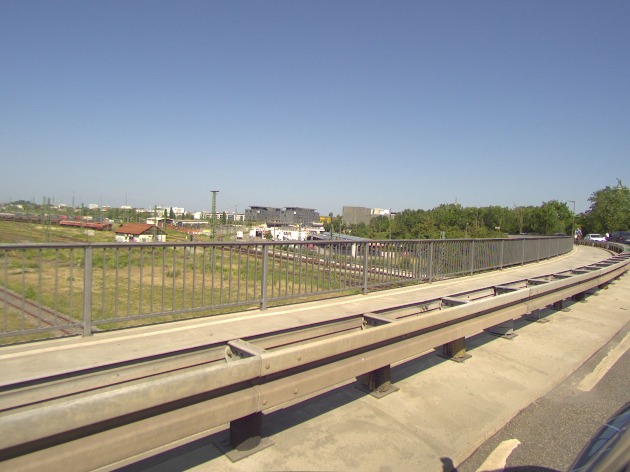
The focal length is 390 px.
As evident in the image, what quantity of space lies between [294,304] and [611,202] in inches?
2755

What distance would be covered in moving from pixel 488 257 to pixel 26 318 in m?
39.1

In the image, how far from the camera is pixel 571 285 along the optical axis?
6241 mm

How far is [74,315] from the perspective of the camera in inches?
1424

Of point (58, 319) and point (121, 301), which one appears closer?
point (58, 319)

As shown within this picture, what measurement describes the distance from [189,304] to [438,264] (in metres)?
38.0

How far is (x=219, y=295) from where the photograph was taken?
47.7 metres

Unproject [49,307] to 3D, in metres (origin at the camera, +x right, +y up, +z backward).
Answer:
(-27.39, -7.12, -39.50)

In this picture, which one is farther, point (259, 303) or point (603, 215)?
point (603, 215)

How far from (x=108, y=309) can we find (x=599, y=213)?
87.1m

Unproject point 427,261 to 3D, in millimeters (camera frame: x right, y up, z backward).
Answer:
(2531, -553, -8931)

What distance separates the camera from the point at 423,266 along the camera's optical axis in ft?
28.9

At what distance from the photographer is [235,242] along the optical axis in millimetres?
5320

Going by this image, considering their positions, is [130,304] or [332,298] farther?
[332,298]

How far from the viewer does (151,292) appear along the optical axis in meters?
47.8

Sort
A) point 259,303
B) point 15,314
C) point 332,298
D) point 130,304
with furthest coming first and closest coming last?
1. point 332,298
2. point 259,303
3. point 130,304
4. point 15,314

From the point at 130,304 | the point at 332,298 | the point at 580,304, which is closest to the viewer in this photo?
the point at 580,304

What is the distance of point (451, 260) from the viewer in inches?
386

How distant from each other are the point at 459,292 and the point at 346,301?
134 ft

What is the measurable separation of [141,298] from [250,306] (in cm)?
1332

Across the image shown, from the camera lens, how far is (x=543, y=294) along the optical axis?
17.4 feet

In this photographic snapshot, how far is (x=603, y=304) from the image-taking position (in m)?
7.60

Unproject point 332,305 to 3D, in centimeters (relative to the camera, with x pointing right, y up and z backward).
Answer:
(199, -761, -4496)
